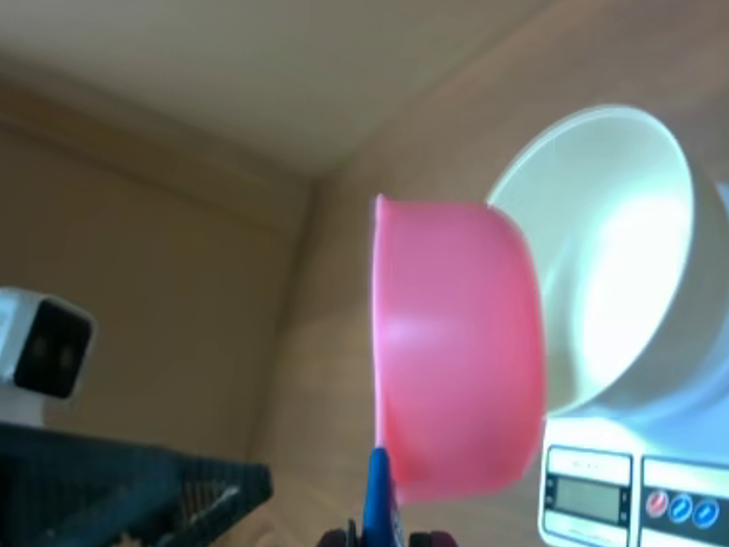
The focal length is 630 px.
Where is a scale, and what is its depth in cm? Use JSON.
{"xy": [666, 478], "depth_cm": 32.8}
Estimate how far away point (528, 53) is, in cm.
59.9
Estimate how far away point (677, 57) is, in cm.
43.0
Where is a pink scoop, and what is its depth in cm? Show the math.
Pixel: (457, 296)
Endpoints: (452, 204), (464, 496)
Size in the image = √((464 - 452)² + (496 - 204)²) = 292 px
Real size ≈ 5.8 cm
Depth = focal length · real size / size in the image = 630 · 5.8 / 292 = 12.5 cm
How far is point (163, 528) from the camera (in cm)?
29.8
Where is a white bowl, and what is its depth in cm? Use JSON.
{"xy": [615, 207], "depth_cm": 37.1}
